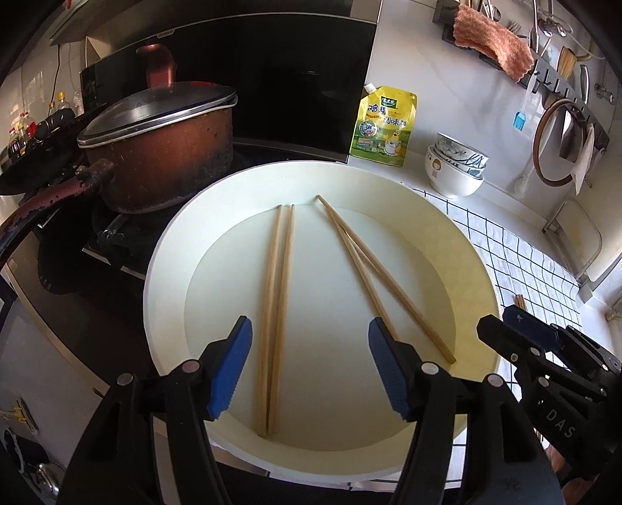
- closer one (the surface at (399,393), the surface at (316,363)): The surface at (399,393).
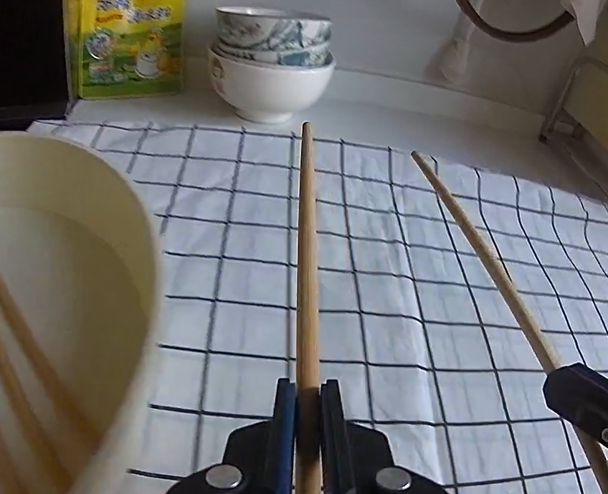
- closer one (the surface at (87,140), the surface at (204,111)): The surface at (87,140).
